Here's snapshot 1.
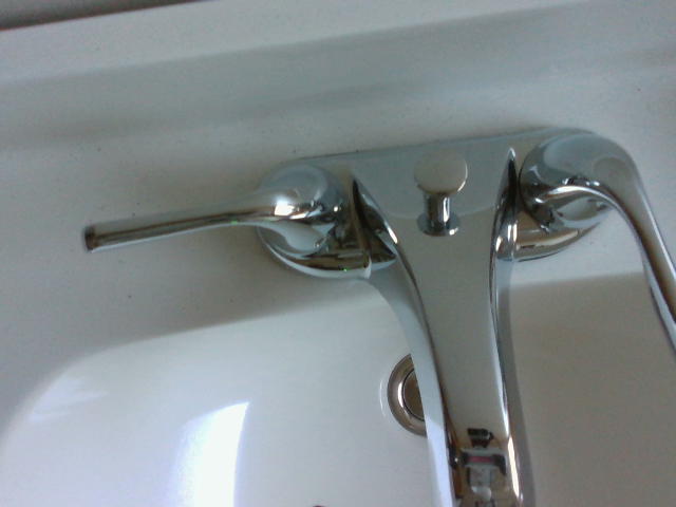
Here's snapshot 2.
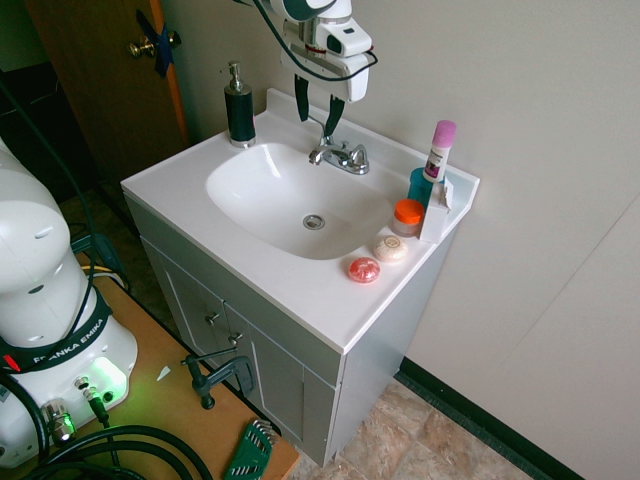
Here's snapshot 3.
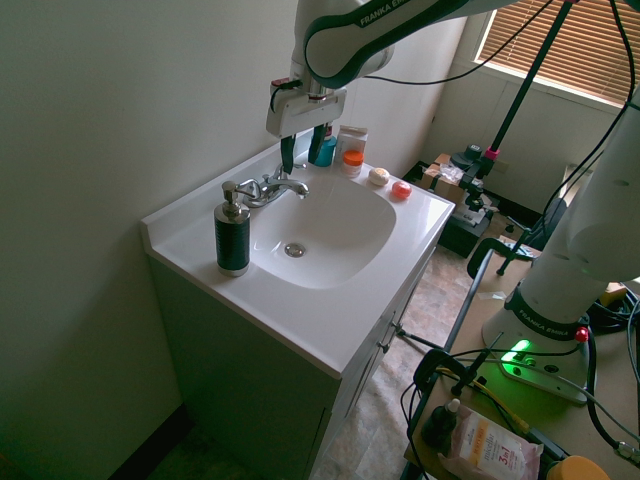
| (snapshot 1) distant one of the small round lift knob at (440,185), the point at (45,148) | point at (45,148) |
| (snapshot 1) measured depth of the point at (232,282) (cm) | 27.0 |
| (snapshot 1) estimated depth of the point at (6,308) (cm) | 27.4 |
